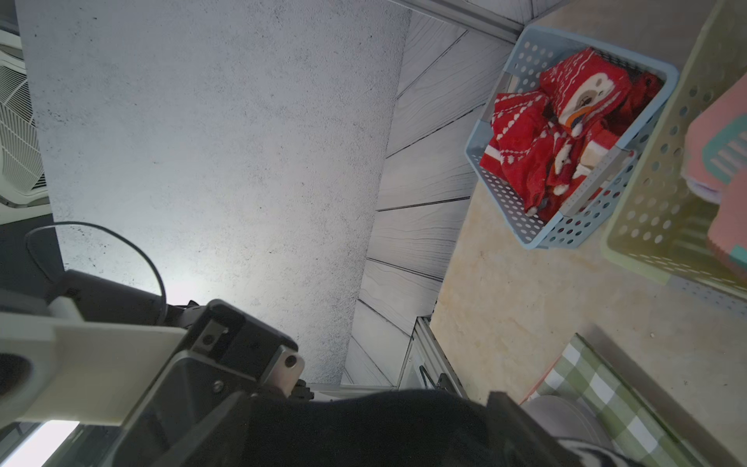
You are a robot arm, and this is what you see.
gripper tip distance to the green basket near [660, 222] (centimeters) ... 34.0
